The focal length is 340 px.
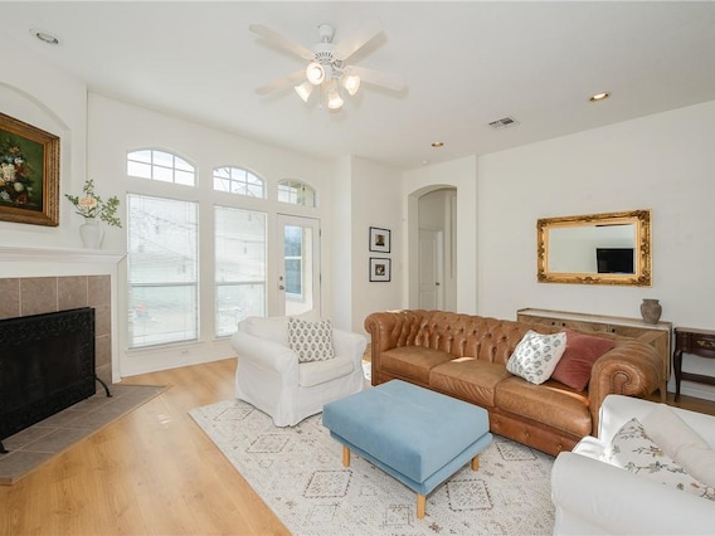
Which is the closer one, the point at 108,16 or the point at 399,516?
the point at 399,516

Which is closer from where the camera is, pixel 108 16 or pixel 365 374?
pixel 108 16

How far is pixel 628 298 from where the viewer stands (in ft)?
13.3

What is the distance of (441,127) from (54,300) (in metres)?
4.36

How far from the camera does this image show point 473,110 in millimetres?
3782

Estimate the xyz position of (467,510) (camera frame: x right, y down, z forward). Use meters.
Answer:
(0.59, 1.30, 1.86)

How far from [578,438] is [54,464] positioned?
3.32 m

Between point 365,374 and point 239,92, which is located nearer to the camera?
point 239,92

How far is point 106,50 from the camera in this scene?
2735 millimetres

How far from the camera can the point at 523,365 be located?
2595 mm

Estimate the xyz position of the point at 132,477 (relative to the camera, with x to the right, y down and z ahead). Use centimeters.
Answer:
(-138, 129, 208)

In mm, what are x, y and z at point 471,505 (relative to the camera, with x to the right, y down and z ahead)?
(624, 1304, 1904)

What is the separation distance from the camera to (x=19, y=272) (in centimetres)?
262

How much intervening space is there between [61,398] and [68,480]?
45.1 inches

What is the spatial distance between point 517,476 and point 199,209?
4.24 m

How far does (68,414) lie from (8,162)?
209 centimetres

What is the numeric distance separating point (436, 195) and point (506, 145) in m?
2.33

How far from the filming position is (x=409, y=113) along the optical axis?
3848mm

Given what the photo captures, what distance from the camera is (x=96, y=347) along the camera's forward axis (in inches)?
130

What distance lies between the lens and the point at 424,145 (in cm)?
487

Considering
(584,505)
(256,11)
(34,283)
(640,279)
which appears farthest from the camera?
(640,279)

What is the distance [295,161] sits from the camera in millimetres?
5335

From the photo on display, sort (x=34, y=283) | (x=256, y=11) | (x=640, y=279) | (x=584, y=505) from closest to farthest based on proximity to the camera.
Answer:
(x=584, y=505) < (x=256, y=11) < (x=34, y=283) < (x=640, y=279)
